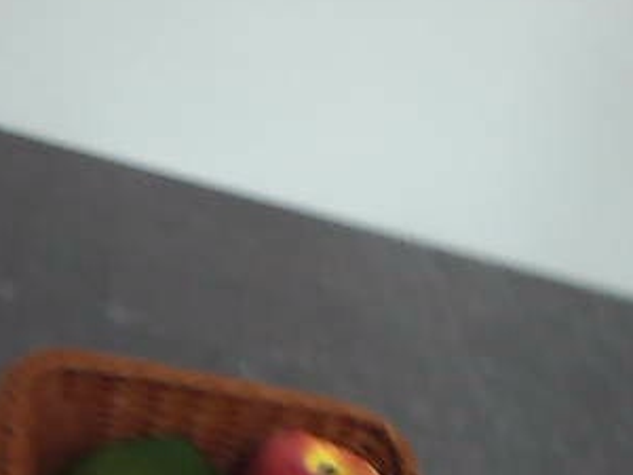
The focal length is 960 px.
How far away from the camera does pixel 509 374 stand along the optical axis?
701mm

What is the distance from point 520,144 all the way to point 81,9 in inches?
14.20

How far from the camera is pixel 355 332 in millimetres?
670

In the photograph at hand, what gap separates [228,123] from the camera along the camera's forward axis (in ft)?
2.463

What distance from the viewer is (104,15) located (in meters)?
0.692

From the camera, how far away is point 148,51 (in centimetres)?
71.1

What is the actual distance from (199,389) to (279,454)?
6.1cm

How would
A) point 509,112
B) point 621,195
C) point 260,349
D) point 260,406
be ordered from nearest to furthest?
point 260,406, point 260,349, point 509,112, point 621,195

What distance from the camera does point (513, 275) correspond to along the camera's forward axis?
85.4 cm

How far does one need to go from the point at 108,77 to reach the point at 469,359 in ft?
1.105

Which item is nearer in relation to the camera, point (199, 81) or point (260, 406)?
point (260, 406)

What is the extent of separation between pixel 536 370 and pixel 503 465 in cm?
13.9

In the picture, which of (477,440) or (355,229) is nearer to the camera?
(477,440)

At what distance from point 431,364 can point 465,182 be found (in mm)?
199

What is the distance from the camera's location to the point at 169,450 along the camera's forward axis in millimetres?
400

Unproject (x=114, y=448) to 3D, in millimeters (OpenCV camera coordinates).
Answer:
(-83, 87, 393)

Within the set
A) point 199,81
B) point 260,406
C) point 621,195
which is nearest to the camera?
point 260,406

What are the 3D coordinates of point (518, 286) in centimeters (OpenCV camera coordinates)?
(17.8, 4.3, 83.8)

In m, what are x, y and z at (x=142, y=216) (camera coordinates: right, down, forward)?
(-0.125, -0.015, 0.695)

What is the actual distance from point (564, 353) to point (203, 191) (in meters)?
0.317

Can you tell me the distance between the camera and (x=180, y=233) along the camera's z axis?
0.694 meters

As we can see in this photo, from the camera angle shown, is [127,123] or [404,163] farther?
[404,163]

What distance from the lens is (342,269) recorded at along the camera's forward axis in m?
0.742
